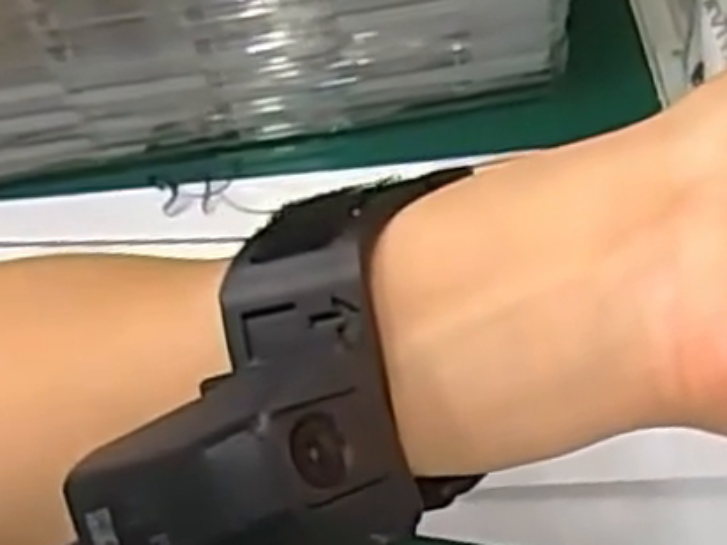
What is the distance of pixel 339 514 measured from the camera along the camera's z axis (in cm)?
17.7

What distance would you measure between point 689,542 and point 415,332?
15.8 centimetres

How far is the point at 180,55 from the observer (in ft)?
1.175

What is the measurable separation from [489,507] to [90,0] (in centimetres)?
17.6

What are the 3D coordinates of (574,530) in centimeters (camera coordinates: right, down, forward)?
(6.0, 7.4, 33.5)

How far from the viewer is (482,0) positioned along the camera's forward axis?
0.352m

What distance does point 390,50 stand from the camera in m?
0.364

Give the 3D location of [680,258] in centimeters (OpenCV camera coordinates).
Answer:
(5.1, -0.2, 18.9)

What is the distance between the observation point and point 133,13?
34.0 centimetres

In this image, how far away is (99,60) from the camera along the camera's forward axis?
35.6 cm

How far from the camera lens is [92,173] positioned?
39.8 cm

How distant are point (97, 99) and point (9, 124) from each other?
2.8cm

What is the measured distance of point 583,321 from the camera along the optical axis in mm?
194

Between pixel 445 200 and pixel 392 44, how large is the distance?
150mm

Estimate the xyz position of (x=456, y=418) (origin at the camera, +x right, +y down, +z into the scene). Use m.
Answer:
(0.016, 0.026, 0.210)

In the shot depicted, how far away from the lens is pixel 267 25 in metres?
0.349

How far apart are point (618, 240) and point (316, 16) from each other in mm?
177
